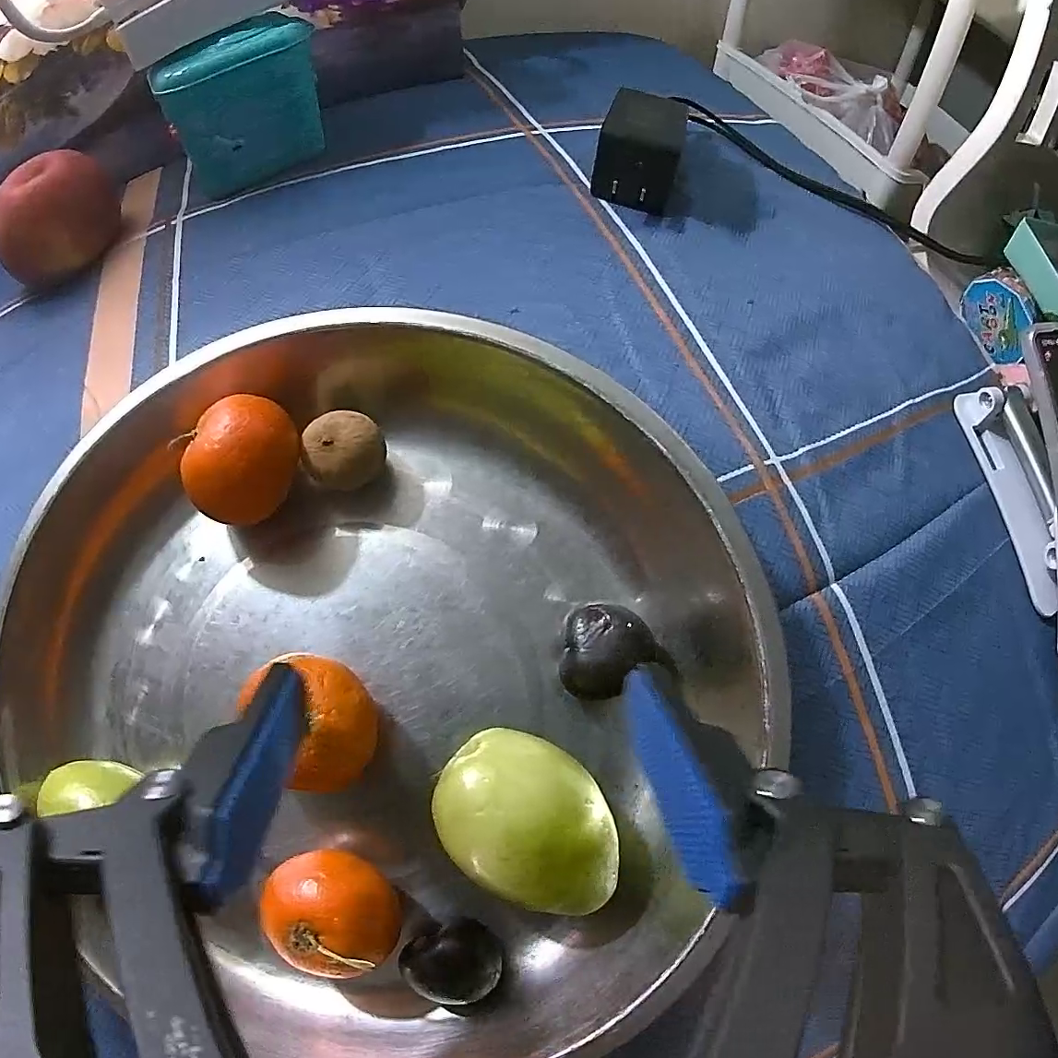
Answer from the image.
Q1. If the two objects were slid sideways until they lined up along the camera's line of sight, which would block the other from view, the small brown round fruit at (344, 452) or the dark fruit at (452, 964)?
A1. The dark fruit.

Q2. Reading the photo row by row from the top, which of the green apple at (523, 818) or the small brown round fruit at (344, 452) would you reach first?
A2. The small brown round fruit.

Q3. In the picture, if the green apple slid a little to the right, would the sideways gap between the green apple and the small brown round fruit at (344, 452) widen?
A3. Yes.

Q4. Scanning the image like a line of Arabic text, which would you come to first, the small brown round fruit at (344, 452) or the green apple?
A4. The green apple.

Q5. Suppose a laser rangefinder on the camera measures both. Which reflection returns sooner, the small brown round fruit at (344, 452) or the dark fruit at (452, 964)?
A5. The dark fruit.

